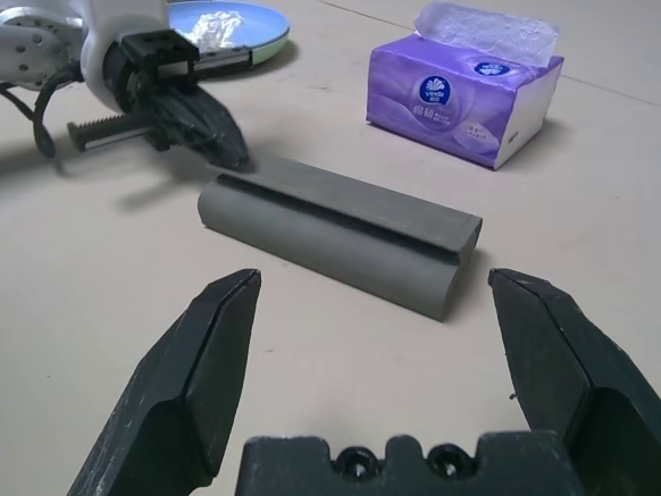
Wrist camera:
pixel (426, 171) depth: 323 millimeters.
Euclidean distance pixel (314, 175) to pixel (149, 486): 208 millimeters.
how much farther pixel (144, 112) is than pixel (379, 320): 53 millimeters.
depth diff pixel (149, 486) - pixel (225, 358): -26 millimeters.
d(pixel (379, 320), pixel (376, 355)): 21 millimeters.
